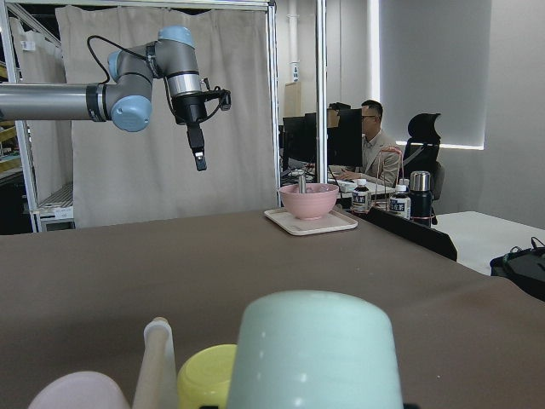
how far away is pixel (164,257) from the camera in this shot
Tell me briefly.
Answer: Roughly 98.5 centimeters from the viewpoint.
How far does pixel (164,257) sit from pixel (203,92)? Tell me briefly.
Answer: Around 41.5 centimeters.
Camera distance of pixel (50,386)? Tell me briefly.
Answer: Roughly 25.1 centimeters from the viewpoint.
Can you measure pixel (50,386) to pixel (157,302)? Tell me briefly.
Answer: Just about 49.7 centimeters.
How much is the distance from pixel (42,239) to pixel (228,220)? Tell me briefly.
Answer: The distance is about 57.3 centimeters.
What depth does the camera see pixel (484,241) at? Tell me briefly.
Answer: It's 129.1 centimeters away.
